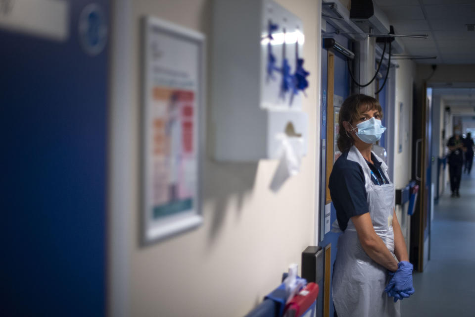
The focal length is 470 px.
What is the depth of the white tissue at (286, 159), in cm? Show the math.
Opposite edges: (285, 134), (275, 192)
True span: about 14.0 cm
Span in pixels = sqrt((285 - 275)^2 + (192 - 134)^2) = 59 px
Depth = focal length * true span / span in pixels = 470 * 14.0 / 59 = 111.5 cm
